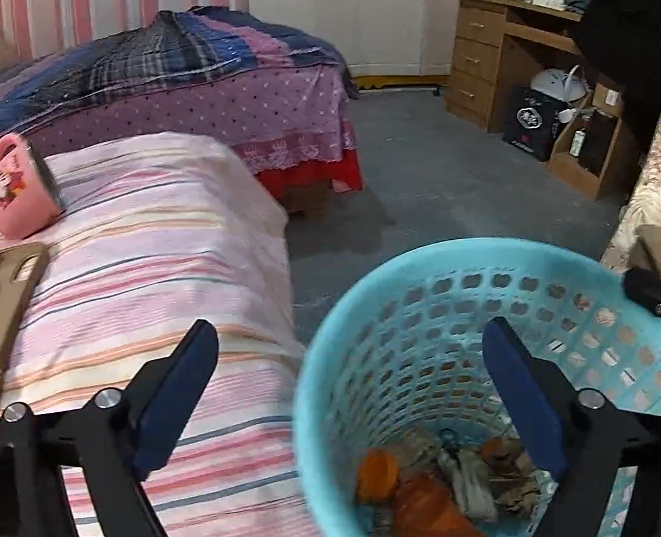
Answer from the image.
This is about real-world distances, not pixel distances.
(1) Quick check: how far is the point at (397, 119) from the point at (182, 370)?
Solution: Straight line: 1.98 m.
(2) Quick check: how far is the point at (201, 21) from the point at (386, 139)?
Solution: Straight line: 1.11 m.
(3) Quick check: how far is the point at (374, 447) from the point at (426, 164)?
Solution: Straight line: 1.34 m.
